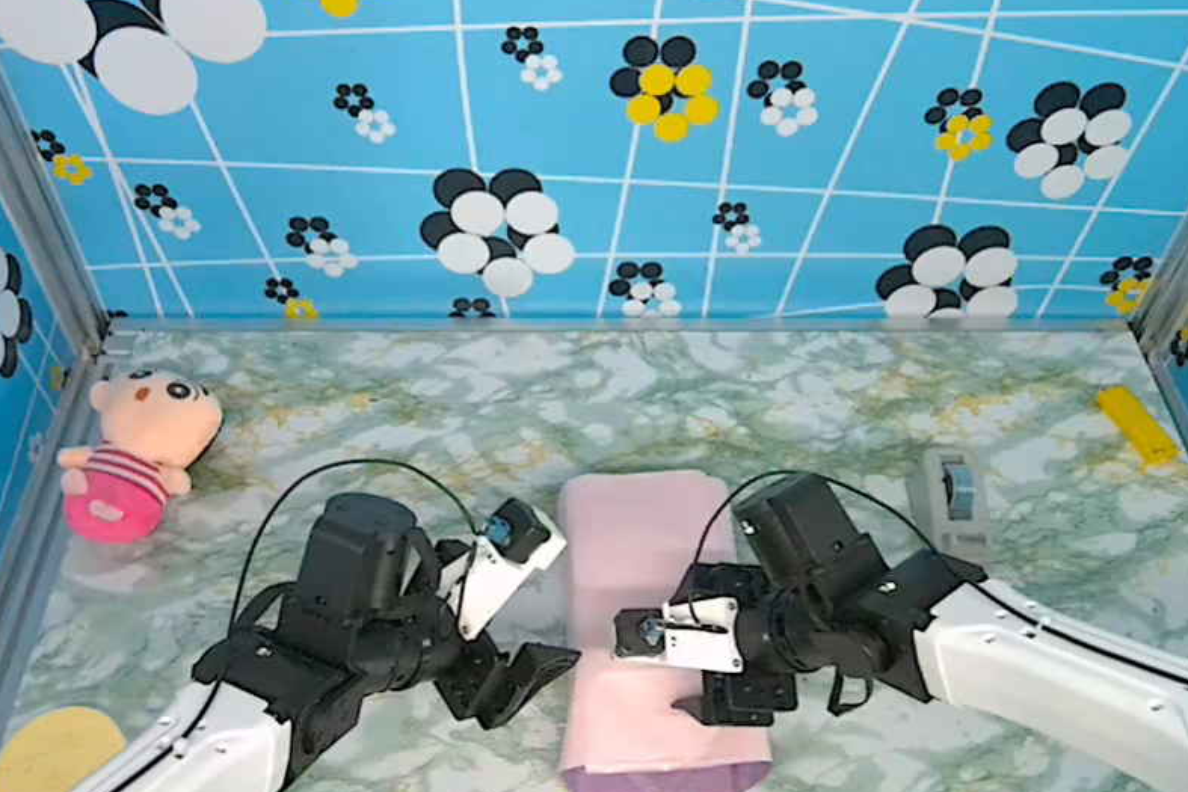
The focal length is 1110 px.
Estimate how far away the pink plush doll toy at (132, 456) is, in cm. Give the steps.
Physical span ≈ 17.6 cm
Opposite edges: (90, 541), (175, 371)
Span in the image = sqrt((175 - 90)^2 + (541 - 371)^2) = 190 px
Distance = focal length * physical span / span in the image = 1110 * 17.6 / 190 = 102.8 cm
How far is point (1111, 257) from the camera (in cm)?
120.4
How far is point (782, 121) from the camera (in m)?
1.080
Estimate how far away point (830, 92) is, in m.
1.058
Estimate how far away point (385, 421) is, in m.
1.150
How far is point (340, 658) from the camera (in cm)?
65.5
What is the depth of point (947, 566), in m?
0.655
